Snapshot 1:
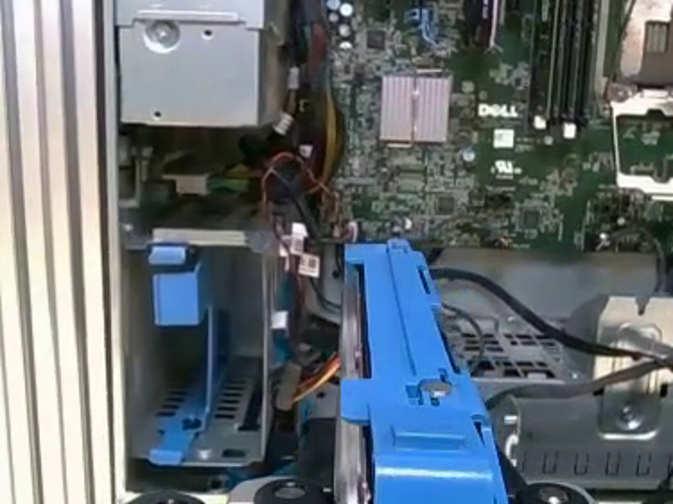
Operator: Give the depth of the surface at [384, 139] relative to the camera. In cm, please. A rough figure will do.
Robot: 47
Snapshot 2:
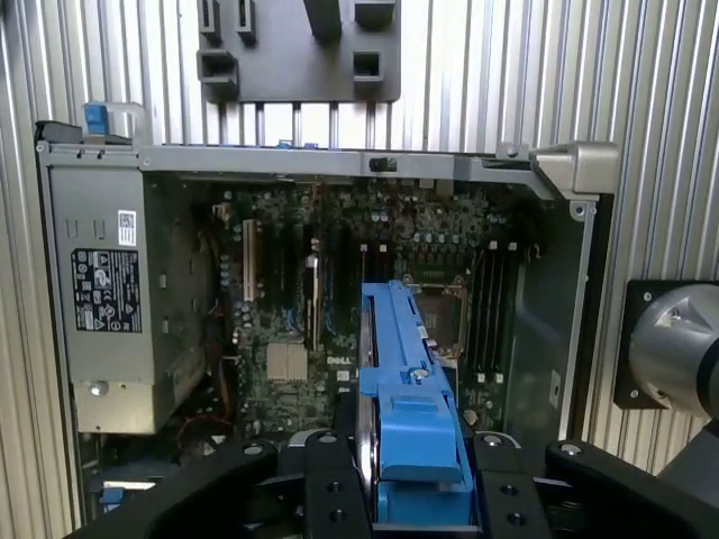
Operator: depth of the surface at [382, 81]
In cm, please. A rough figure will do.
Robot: 46
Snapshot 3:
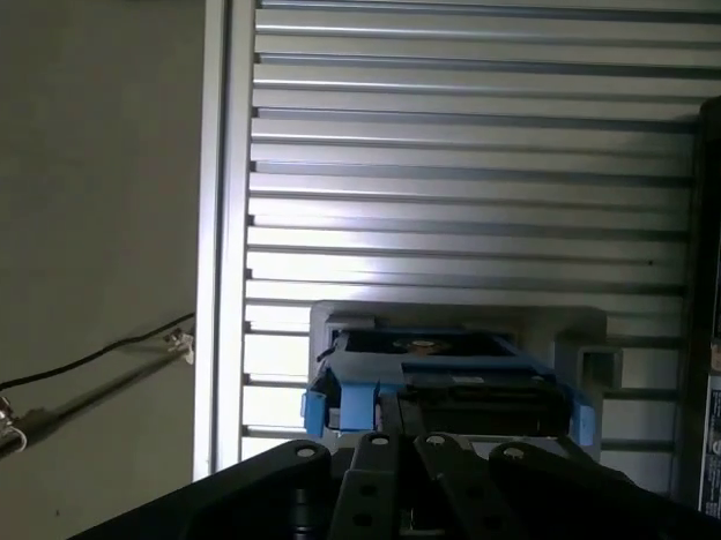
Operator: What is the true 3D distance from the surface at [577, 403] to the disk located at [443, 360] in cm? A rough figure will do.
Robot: 7
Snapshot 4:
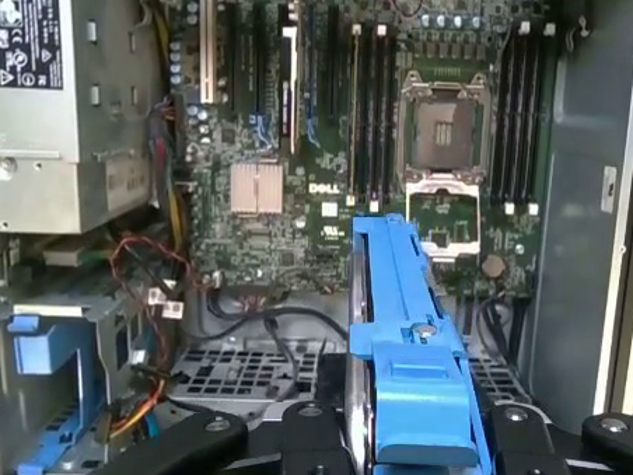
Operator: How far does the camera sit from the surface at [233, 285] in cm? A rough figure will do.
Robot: 51
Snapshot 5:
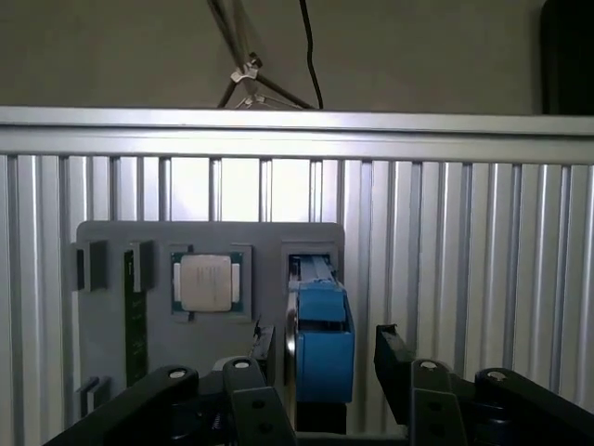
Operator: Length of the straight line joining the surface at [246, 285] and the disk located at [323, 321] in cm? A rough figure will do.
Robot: 14
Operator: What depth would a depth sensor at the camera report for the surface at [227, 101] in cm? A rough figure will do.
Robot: 84
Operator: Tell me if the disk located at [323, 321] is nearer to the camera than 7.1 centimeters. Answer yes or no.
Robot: no
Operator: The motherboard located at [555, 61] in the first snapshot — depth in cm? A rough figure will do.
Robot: 46
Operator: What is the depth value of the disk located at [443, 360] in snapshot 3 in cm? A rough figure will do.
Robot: 23
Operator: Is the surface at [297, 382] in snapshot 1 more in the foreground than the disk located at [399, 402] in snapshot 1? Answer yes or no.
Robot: no
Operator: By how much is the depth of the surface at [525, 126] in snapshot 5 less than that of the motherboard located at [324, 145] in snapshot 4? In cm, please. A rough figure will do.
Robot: 18
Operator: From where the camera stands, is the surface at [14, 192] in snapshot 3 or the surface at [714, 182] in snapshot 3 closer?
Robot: surface at [714, 182] in snapshot 3
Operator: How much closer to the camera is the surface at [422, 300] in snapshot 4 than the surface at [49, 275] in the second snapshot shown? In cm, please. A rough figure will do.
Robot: 21
